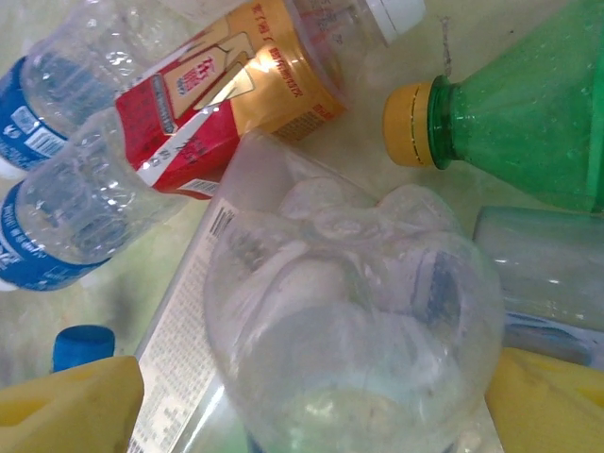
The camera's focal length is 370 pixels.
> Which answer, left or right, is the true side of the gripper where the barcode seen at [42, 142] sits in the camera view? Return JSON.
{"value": "left"}
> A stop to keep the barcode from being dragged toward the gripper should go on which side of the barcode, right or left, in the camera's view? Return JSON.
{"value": "right"}
